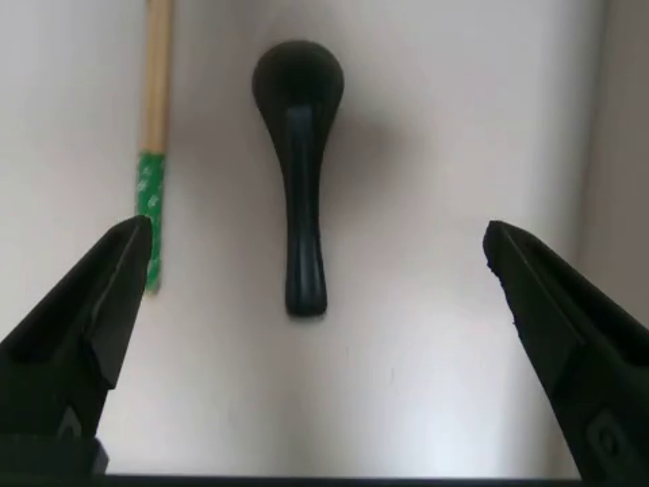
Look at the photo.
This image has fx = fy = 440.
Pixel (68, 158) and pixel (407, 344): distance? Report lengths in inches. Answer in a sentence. A string stretched from pixel (68, 158) to pixel (407, 344) would measure 8.1 inches.
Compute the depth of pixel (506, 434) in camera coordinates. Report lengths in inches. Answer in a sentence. The camera depth at pixel (506, 434) is 9.7 inches.
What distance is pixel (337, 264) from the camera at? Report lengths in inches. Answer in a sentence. As far as I can tell, pixel (337, 264) is 9.3 inches from the camera.
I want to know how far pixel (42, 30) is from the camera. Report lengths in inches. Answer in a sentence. The camera is separated from pixel (42, 30) by 8.4 inches.
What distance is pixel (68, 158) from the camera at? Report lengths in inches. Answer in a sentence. Pixel (68, 158) is at a depth of 8.7 inches.
